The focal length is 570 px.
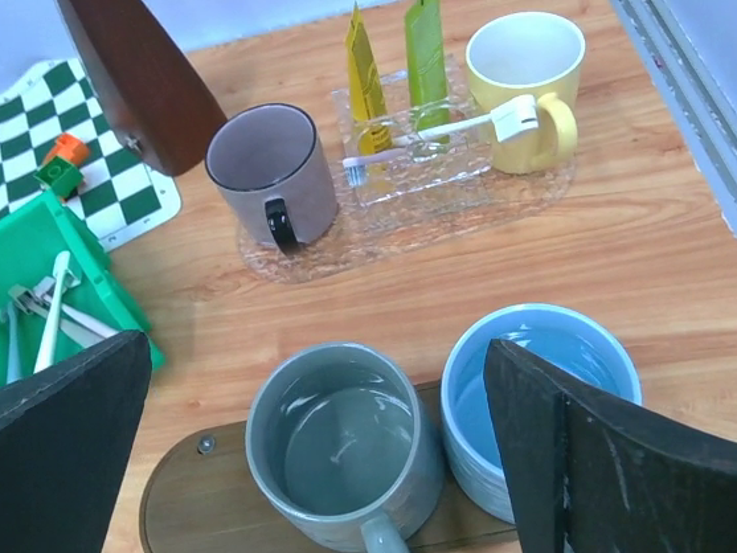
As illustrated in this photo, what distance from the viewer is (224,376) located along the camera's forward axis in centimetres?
43.2

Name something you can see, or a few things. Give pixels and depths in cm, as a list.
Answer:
- tray (470, 214): 46.7 cm
- toothbrush (53, 307): 44.8 cm

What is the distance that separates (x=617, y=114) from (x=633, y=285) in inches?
6.64

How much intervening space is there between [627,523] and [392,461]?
0.931 feet

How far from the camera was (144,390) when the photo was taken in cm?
14.3

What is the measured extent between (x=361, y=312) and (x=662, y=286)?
0.215m

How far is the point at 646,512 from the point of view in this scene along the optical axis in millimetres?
74

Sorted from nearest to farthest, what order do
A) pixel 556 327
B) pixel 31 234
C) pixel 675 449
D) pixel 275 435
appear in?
pixel 675 449 < pixel 556 327 < pixel 275 435 < pixel 31 234

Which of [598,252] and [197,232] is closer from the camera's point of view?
[598,252]

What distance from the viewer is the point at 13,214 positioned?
452 mm

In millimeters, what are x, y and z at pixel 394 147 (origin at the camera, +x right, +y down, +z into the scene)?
(19, -96, 425)

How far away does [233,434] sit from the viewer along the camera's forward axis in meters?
0.377

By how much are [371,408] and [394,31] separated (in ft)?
1.411

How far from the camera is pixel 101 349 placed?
12.0 centimetres

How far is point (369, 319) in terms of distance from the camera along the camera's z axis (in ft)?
1.429

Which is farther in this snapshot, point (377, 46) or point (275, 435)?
point (377, 46)

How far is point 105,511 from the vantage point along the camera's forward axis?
0.117 metres

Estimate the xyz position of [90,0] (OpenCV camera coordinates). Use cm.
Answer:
(-22.0, -21.8, 43.4)
